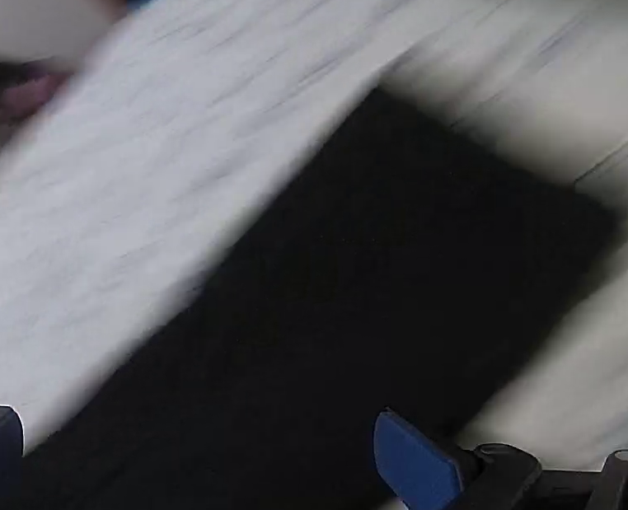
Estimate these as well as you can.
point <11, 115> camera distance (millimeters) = 2017
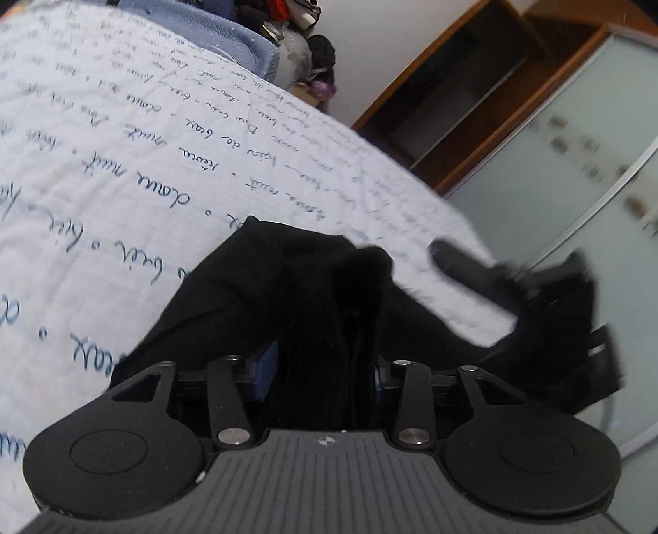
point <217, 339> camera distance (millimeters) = 131
